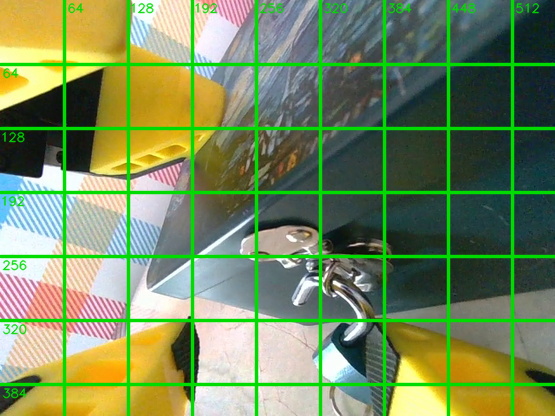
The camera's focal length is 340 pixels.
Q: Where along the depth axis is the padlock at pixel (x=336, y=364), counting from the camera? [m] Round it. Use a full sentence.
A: From where the picture was taken, the padlock at pixel (x=336, y=364) is about 0.09 metres away.
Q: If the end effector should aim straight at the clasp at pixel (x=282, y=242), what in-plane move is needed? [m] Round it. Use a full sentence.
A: To line the gripper up with the clasp at pixel (x=282, y=242), it should move 0.00 metres right and 0.03 metres up.
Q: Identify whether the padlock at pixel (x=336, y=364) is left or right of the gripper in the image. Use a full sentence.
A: Measured against the claw, the padlock at pixel (x=336, y=364) lies right.
